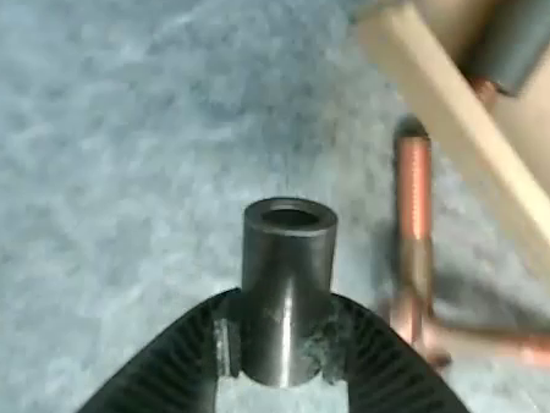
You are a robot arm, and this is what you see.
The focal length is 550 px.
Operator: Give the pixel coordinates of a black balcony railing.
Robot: The camera can't see the black balcony railing from here.
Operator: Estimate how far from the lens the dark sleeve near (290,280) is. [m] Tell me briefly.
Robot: Looking through the camera, the dark sleeve near (290,280) is about 0.105 m away.
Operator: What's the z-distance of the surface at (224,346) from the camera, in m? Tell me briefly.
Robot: In camera coordinates, the surface at (224,346) has a depth of 0.112 m.
